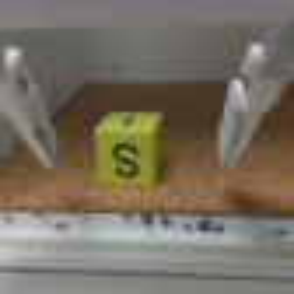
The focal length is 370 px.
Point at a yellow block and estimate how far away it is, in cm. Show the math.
Pixel: (127, 145)
Edge pixels: (99, 148), (159, 148)
Size in the image = 159 − 99 = 60 px
Real size ≈ 3.5 cm
Distance from the camera = focal length × real size ÷ size in the image = 370 × 3.5 ÷ 60 = 21.6 cm
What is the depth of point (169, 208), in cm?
19.7
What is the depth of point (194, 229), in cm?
19.7
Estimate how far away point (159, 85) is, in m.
0.458
